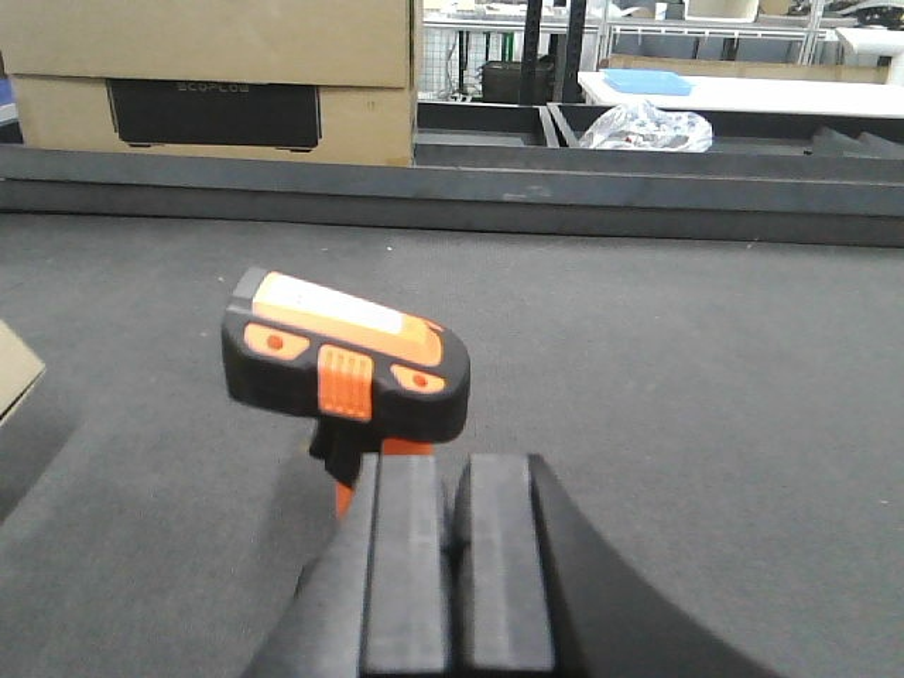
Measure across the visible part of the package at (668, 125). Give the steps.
Physical span ≈ 23.6 cm
Edges: (594, 124), (711, 127)
Apparent span = √((711 − 594)² + (127 − 124)²) = 117 px
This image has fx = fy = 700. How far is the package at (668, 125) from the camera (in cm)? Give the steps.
Depth = focal length × physical span ÷ apparent span = 700 × 23.6 ÷ 117 = 141.2 cm
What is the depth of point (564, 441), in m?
0.50
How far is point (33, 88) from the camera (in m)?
0.83
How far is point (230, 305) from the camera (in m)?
0.27
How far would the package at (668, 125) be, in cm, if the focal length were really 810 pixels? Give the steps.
Depth = focal length × physical span ÷ apparent span = 810 × 23.6 ÷ 117 = 163.4 cm
